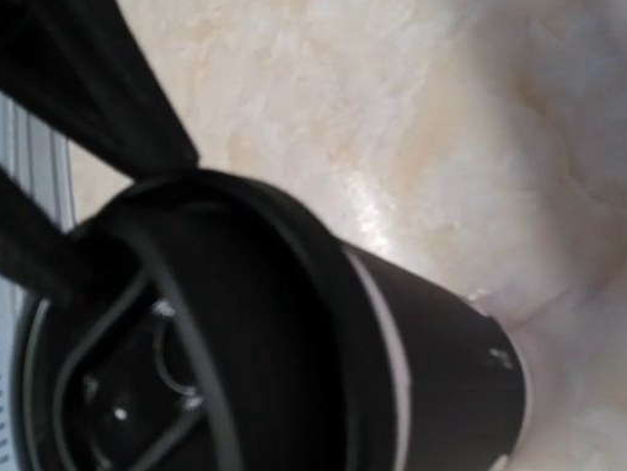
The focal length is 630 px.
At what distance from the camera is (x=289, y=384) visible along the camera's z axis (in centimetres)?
8.7

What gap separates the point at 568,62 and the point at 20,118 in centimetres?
38.2

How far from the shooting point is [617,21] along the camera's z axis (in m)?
0.183

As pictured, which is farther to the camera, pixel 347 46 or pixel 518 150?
pixel 347 46

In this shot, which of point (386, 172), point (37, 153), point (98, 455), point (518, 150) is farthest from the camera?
point (37, 153)

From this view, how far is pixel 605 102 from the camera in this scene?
18.2 cm

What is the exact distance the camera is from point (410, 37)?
0.232 m

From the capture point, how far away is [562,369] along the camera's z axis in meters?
0.176

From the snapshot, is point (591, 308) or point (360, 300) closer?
point (360, 300)

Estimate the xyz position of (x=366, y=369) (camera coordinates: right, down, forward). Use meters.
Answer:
(0.008, 0.020, 0.091)

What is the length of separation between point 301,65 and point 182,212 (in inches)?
6.79

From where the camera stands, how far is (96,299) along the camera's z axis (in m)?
0.112

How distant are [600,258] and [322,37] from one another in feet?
0.482

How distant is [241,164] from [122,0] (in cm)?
17.5

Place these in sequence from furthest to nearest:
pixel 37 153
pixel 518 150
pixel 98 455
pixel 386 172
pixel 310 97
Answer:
1. pixel 37 153
2. pixel 310 97
3. pixel 386 172
4. pixel 518 150
5. pixel 98 455

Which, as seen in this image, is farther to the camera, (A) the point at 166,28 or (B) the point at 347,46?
(A) the point at 166,28

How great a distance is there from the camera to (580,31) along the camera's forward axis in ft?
0.624

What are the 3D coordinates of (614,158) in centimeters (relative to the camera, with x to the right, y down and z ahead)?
(9.0, -2.3, 17.8)

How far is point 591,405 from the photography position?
168mm

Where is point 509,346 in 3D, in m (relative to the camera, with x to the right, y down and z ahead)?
(0.056, 0.031, 0.174)

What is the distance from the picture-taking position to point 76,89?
0.129 meters

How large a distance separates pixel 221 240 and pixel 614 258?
12.5cm

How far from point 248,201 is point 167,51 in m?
0.252
